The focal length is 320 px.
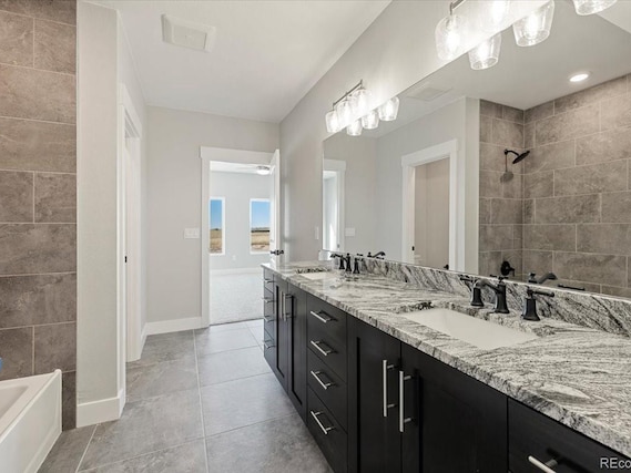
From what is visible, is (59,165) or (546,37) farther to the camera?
(59,165)

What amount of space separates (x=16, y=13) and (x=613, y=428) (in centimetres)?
301

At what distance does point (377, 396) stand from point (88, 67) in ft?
8.03

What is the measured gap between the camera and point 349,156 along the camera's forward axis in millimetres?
2496

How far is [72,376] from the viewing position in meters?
1.93

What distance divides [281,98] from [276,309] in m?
2.37

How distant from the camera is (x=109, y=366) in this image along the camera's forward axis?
6.61ft

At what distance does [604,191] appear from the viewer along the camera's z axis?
40.7 inches

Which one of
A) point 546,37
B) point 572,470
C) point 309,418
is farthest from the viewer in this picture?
point 309,418

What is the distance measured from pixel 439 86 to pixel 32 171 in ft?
7.65

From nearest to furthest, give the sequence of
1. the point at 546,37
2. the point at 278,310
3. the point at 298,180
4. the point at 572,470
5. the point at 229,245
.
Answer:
the point at 572,470 → the point at 546,37 → the point at 278,310 → the point at 298,180 → the point at 229,245

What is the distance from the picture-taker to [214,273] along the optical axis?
8.03 m

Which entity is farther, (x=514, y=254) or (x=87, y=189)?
(x=87, y=189)

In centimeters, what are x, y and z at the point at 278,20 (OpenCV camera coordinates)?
(-25, -150, 219)

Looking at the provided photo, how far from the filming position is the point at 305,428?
1.89 m

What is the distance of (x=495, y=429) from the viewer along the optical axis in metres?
0.70

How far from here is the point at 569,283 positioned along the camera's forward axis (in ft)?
3.67

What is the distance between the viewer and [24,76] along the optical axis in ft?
6.05

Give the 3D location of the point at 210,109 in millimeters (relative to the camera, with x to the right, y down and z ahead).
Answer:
(-1259, -1524, 3787)

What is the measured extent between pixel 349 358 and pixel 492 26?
4.95 ft

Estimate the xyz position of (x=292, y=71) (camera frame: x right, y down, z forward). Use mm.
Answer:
(-213, -1515, 2898)

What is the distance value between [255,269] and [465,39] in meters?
7.65
